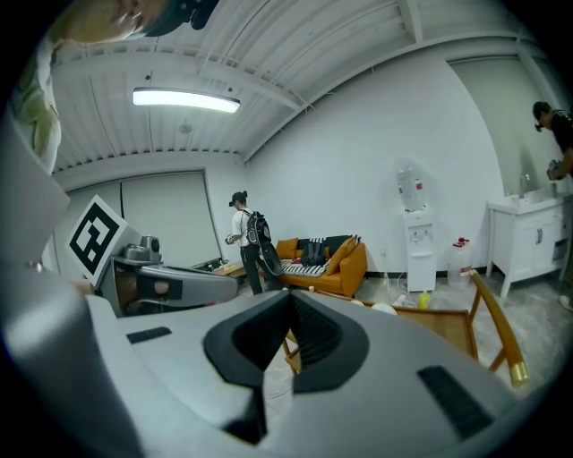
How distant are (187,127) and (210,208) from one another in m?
1.727

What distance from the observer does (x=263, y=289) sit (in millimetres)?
2110

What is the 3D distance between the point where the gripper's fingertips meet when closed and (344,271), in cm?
131.8

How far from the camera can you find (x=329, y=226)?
1.998m

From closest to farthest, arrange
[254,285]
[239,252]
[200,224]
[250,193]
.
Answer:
[254,285] → [200,224] → [239,252] → [250,193]

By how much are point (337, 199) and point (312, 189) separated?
0.445 meters

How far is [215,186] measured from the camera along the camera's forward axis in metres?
2.677

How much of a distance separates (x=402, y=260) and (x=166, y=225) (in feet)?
12.735

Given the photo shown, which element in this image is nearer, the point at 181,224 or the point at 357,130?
the point at 357,130

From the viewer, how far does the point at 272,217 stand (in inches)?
113.17

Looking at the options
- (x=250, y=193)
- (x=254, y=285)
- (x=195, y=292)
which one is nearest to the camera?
(x=195, y=292)

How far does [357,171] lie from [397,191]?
55.6 cm

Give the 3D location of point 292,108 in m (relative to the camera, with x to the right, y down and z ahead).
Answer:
(0.027, -1.871, 1.701)

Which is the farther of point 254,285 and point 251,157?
point 251,157

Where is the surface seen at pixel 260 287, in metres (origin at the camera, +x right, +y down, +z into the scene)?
(-0.467, 0.932, 1.916)

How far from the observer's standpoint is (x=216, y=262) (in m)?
2.523

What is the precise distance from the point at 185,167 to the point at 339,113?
297.9 cm

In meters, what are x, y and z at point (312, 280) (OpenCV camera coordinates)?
(0.254, 0.637, 1.511)

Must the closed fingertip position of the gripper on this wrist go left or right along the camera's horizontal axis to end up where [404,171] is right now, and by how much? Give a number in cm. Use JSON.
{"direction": "right", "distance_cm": 111.3}

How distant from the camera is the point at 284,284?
201.4 cm

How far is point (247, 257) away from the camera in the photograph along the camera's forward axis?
182.9 cm

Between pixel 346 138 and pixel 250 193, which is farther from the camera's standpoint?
pixel 250 193

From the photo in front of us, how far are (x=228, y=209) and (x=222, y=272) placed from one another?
143.7 cm

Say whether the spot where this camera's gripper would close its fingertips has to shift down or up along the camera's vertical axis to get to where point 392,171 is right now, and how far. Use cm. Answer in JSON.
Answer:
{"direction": "up", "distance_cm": 69.1}

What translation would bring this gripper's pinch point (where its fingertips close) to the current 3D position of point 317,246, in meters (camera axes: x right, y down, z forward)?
(0.406, 0.238, 1.844)

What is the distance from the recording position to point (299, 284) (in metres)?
1.698

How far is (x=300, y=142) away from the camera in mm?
2029
